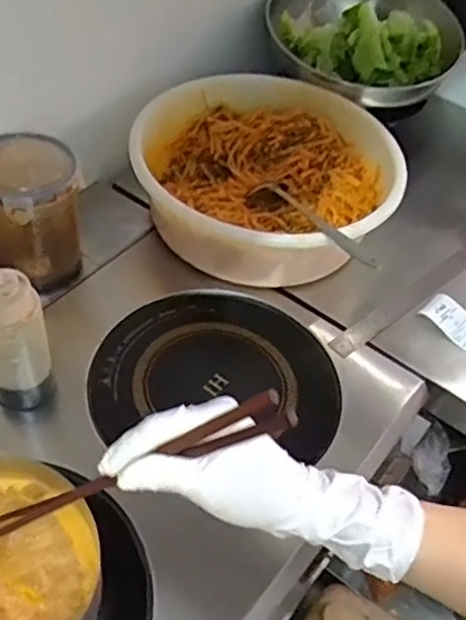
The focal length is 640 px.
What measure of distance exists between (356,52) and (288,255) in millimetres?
374

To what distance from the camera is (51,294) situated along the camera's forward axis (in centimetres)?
84.6

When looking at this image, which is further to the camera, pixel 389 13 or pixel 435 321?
pixel 389 13

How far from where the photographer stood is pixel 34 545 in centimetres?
55.5

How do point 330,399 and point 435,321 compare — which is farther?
point 435,321

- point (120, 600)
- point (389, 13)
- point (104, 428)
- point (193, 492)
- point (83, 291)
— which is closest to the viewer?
point (193, 492)

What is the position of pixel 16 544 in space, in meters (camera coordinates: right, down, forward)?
(-0.192, 0.208, 0.553)

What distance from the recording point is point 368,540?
377 millimetres

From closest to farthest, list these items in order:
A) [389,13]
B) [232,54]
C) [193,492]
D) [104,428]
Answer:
[193,492] → [104,428] → [389,13] → [232,54]

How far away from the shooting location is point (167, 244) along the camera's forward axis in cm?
85.6

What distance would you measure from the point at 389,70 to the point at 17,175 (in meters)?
0.536

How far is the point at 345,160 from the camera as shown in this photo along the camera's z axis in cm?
91.0

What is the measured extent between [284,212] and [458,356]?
28.0 cm

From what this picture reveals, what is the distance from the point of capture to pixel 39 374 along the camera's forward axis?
67.8 centimetres

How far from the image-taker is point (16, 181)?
74.6cm

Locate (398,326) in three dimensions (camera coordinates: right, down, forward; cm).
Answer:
(20.3, 2.1, 80.1)

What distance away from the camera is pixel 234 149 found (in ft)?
3.106

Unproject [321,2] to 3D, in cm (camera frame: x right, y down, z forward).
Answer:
(13.8, -48.0, 105.1)

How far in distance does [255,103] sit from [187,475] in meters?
0.703

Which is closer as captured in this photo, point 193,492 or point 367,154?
point 193,492

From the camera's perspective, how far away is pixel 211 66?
48.00 inches

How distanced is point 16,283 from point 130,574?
0.294 meters

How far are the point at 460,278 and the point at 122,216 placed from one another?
474 mm
